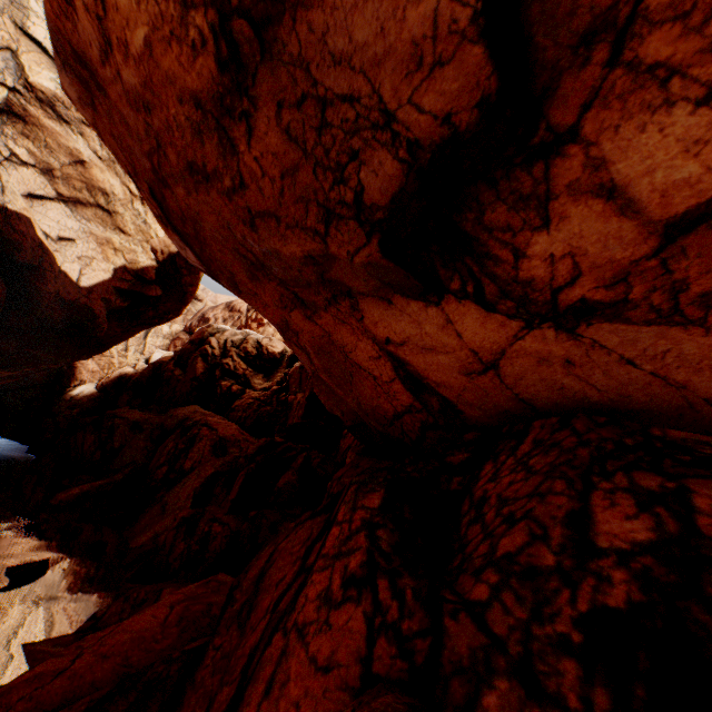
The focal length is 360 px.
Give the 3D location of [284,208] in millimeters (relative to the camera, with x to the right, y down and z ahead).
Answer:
(-1316, -2703, 6527)

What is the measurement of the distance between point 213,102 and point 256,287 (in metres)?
4.06

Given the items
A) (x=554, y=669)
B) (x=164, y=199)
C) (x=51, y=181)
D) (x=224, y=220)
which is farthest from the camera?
(x=51, y=181)

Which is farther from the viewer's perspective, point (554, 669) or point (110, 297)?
point (110, 297)

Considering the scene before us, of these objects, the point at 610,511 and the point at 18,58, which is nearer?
the point at 610,511

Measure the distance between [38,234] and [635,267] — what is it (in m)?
22.3

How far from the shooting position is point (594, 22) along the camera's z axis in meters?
3.46

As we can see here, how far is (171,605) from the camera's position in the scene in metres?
10.7

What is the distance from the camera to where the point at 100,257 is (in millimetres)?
21375

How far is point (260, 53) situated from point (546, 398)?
7.20 m

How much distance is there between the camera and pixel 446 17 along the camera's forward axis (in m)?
3.73

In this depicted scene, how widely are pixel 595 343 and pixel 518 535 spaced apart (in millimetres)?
3235

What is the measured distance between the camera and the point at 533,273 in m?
5.12

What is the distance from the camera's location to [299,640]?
428 cm

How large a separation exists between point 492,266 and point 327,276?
332 centimetres

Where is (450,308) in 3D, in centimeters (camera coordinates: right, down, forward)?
(170, -86, 645)

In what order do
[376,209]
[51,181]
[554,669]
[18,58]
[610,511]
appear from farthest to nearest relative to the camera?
[51,181] > [18,58] > [376,209] > [610,511] > [554,669]

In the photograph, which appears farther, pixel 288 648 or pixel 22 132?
pixel 22 132

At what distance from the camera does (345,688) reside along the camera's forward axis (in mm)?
3418

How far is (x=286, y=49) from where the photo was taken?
5.04 metres

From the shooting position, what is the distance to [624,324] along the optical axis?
195 inches

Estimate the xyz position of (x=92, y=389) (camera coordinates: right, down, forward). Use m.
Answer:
(-28.73, 3.71, 38.88)

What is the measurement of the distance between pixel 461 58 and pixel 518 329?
3775mm
